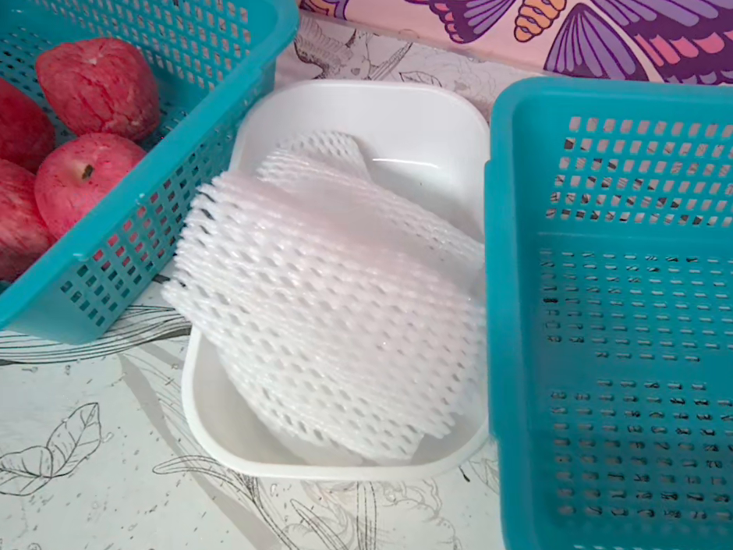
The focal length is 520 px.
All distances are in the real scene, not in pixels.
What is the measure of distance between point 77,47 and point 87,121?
0.05 meters

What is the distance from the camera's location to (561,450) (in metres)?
0.30

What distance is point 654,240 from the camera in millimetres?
356

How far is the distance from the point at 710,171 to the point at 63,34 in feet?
1.75

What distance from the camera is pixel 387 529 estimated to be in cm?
29.3

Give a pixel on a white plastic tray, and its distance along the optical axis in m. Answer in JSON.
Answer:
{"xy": [396, 114], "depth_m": 0.375}

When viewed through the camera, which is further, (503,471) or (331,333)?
(331,333)

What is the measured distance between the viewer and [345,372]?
256 millimetres

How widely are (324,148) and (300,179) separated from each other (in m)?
0.06

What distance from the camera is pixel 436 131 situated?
0.38 meters

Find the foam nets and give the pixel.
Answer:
(340,317)

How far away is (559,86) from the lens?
298 millimetres

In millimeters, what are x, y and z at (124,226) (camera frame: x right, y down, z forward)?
(-129, -24, 309)

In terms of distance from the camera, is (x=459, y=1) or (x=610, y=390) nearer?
(x=610, y=390)

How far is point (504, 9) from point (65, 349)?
1.361ft

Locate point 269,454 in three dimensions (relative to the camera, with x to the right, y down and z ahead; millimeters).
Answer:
(-48, 87, 280)

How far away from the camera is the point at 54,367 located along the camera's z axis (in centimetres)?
35.6

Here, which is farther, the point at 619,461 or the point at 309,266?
the point at 619,461

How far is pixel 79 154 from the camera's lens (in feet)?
1.11
